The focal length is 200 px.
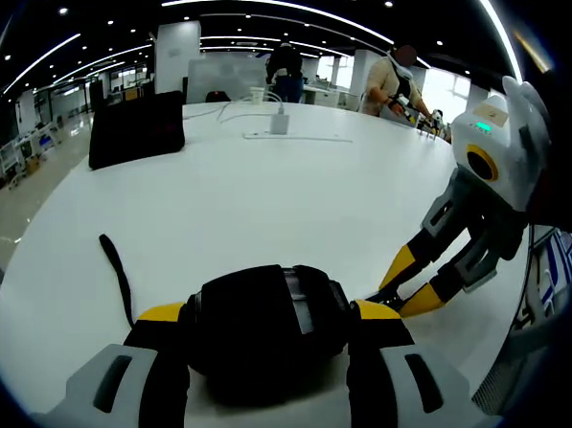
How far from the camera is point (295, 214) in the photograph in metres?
0.26

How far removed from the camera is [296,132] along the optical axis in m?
0.54

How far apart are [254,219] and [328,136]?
16.63 inches

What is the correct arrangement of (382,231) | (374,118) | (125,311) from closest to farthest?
(125,311)
(382,231)
(374,118)

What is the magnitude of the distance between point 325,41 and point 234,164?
6.99 metres

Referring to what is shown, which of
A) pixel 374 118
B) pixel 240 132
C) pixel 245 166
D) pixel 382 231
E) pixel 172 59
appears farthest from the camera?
pixel 172 59

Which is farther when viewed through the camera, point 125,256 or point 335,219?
point 335,219

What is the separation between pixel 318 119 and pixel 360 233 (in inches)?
24.82

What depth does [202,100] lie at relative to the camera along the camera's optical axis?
3.030 feet

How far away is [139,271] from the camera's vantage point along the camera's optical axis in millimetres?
157

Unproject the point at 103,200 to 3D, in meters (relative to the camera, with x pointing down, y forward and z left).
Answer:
(-0.020, 0.224, 0.285)

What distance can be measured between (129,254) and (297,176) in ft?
0.89

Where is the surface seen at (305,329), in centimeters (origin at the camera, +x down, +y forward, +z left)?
(4.3, 6.7, -0.8)

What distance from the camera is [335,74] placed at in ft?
17.16

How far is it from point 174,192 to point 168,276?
143 mm

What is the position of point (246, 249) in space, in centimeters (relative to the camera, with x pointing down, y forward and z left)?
(3.7, 20.5, 4.0)

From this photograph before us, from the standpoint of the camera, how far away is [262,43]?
448.5cm

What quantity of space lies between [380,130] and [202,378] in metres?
1.00

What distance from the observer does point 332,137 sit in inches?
21.80

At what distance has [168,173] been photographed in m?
0.30

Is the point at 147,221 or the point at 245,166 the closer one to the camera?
the point at 147,221

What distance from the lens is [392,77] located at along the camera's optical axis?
1106 millimetres

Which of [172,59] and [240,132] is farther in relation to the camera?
[172,59]
